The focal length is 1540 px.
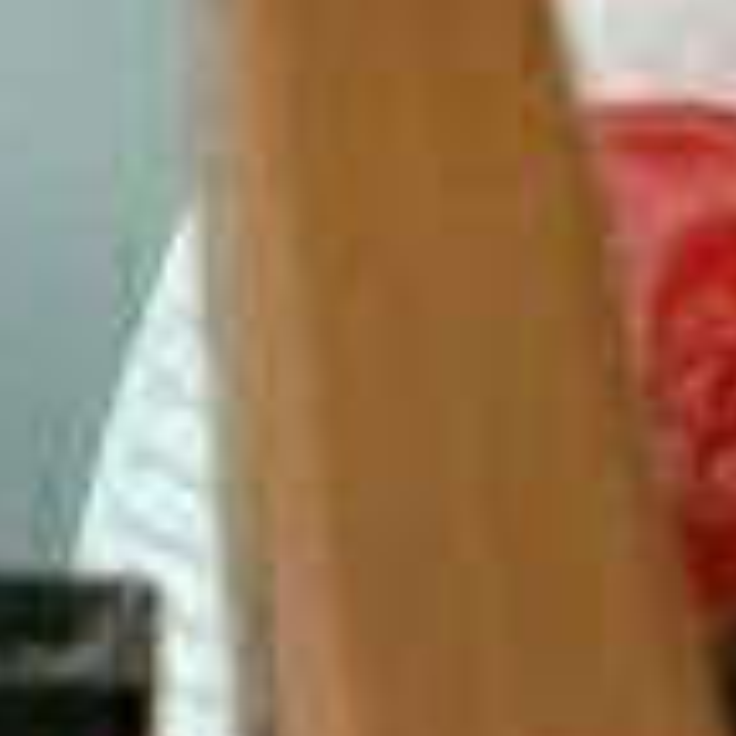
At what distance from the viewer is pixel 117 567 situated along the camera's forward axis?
0.186m

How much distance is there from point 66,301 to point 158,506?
67mm

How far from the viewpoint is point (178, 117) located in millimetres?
220

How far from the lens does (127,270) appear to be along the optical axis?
8.90 inches

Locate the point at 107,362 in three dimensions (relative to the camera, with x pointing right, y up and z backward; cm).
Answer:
(-3.8, 0.1, -22.9)

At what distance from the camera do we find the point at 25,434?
0.247 meters

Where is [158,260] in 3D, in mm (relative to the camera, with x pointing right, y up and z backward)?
(-30, 15, -220)

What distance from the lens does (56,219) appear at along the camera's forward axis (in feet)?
0.799

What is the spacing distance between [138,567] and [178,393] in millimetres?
22

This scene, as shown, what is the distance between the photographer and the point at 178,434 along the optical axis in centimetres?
17.9

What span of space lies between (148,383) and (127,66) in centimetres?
6.8

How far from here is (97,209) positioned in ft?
0.768

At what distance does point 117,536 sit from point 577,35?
83 mm

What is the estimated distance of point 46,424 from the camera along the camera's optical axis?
9.53 inches

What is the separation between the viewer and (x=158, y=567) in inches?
7.18

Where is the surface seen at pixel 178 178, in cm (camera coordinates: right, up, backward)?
(-2.6, 2.6, -21.8)
